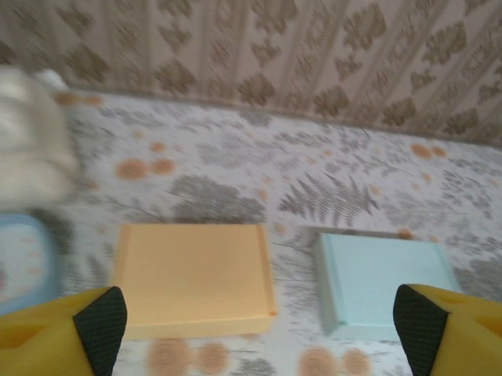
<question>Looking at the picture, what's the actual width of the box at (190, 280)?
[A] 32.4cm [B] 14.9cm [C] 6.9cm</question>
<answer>B</answer>
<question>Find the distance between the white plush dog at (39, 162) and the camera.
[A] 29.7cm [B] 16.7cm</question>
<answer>A</answer>
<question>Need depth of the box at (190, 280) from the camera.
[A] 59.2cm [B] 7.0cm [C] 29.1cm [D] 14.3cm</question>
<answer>C</answer>
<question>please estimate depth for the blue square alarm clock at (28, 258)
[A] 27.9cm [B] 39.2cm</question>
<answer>A</answer>
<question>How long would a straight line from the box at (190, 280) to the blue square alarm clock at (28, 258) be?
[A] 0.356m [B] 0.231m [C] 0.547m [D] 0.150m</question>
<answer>D</answer>
